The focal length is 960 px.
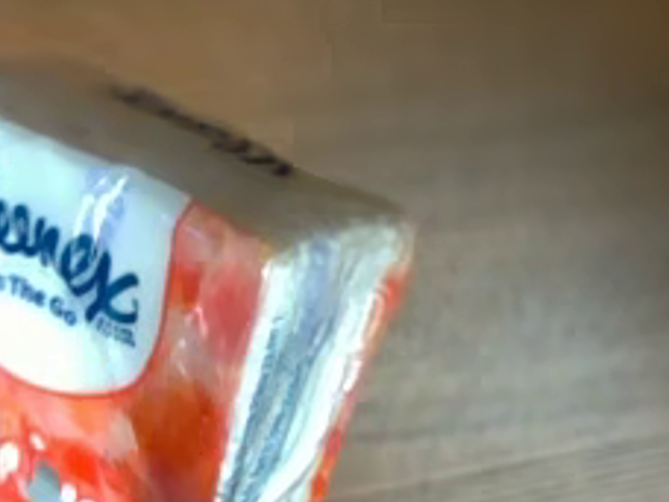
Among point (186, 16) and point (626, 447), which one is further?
point (626, 447)

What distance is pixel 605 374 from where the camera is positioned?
1.065 ft

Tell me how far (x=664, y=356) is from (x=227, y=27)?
0.614 feet

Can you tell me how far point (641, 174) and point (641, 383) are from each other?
77 millimetres

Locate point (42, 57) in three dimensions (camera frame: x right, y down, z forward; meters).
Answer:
(-0.070, -0.046, 0.219)

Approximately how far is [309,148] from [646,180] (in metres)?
0.106

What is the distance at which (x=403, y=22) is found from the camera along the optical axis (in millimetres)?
246

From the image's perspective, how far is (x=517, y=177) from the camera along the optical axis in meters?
0.279

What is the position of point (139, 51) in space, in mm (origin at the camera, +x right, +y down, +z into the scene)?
(-48, -49, 227)

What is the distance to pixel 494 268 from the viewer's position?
11.46 inches

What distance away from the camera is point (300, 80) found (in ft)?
0.801

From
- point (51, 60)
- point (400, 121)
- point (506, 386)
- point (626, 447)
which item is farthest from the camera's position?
point (626, 447)

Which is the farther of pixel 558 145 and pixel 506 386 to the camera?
pixel 506 386

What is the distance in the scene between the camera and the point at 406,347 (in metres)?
0.294

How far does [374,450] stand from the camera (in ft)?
1.011

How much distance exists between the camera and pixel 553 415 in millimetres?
325

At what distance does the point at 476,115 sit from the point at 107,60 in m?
0.102

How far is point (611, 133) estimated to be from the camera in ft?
0.927

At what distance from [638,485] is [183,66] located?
0.226 metres

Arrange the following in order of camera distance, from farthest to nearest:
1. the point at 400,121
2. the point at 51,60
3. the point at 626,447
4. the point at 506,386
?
the point at 626,447 → the point at 506,386 → the point at 400,121 → the point at 51,60

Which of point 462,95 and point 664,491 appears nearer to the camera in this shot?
point 462,95

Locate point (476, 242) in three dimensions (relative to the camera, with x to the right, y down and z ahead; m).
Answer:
(0.040, -0.003, 0.285)

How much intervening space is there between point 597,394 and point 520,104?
11.0 centimetres
